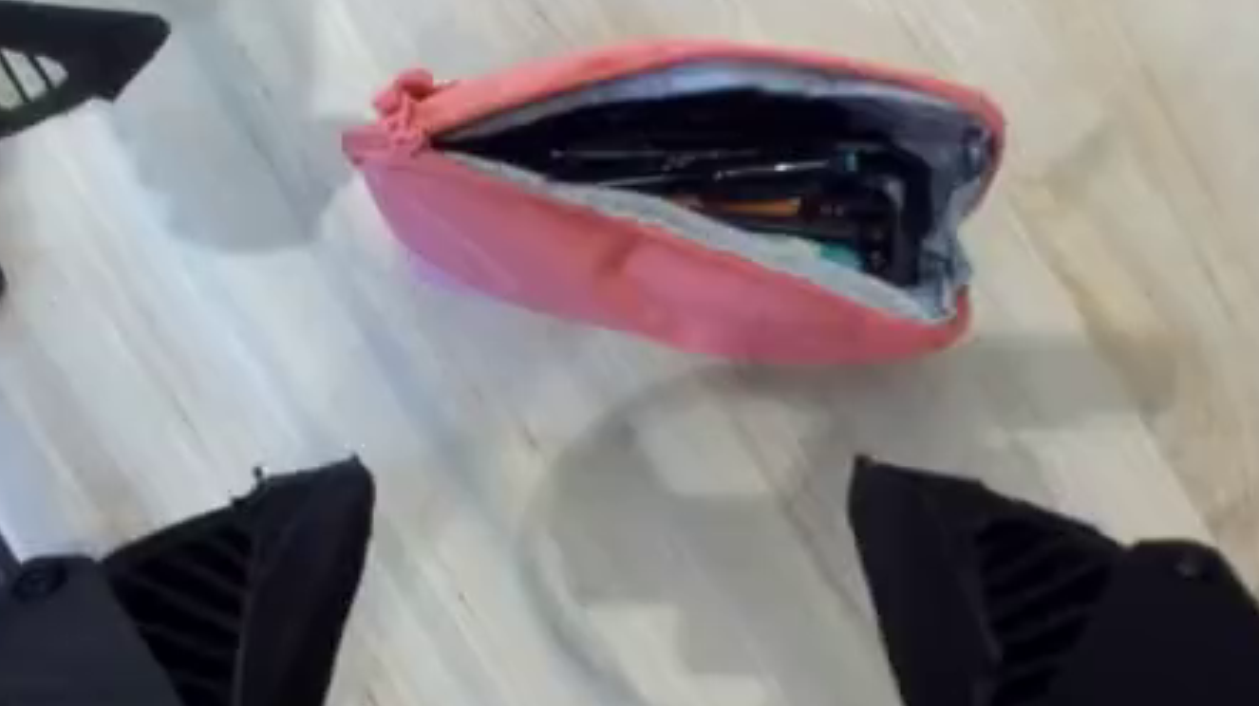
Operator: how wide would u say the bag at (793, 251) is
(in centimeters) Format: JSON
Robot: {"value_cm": 10.2}
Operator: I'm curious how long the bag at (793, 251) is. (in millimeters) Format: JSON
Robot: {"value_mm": 214}
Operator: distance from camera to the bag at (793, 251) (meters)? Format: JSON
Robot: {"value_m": 0.336}
